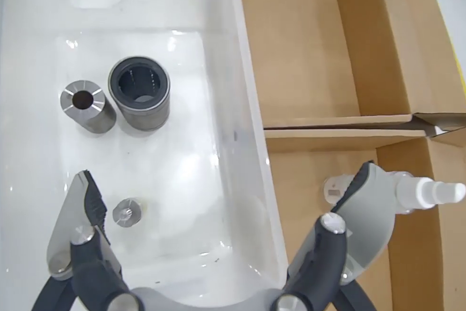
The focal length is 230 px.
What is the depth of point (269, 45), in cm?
30.0
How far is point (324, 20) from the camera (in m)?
0.324
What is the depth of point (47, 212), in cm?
22.4
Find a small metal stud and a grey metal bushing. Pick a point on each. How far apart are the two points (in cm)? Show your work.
Small metal stud: pixel (127, 212), depth: about 19.9 cm
Grey metal bushing: pixel (85, 105), depth: about 20.7 cm
Offset in the image plane: about 10.5 cm
Depth offset = 20.7 - 19.9 = 0.8 cm
Total distance = sqrt(offset in the image plane^2 + depth offset^2) = sqrt(10.5^2 + 0.8^2) = 10.5 cm
